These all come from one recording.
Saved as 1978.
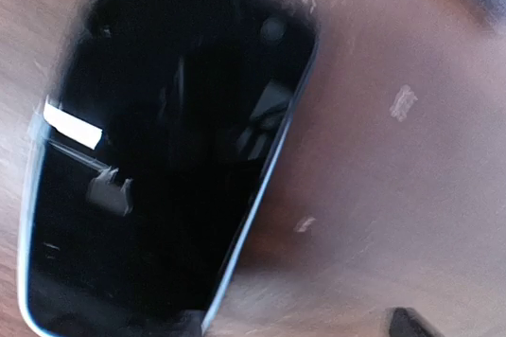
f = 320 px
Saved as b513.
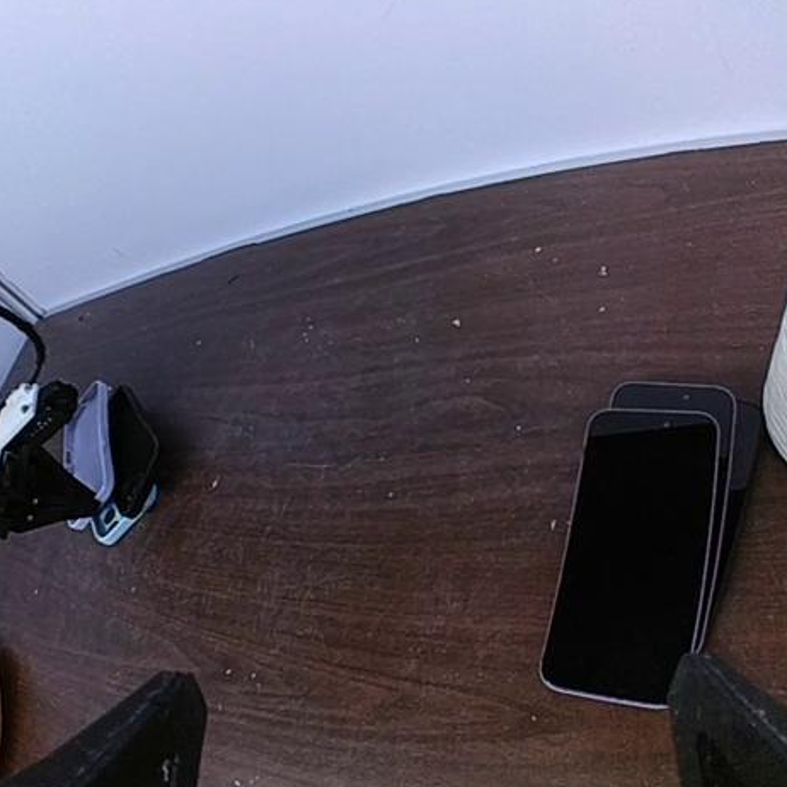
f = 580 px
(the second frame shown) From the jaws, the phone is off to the right as seen in the photo.
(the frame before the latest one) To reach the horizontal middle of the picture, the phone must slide right.
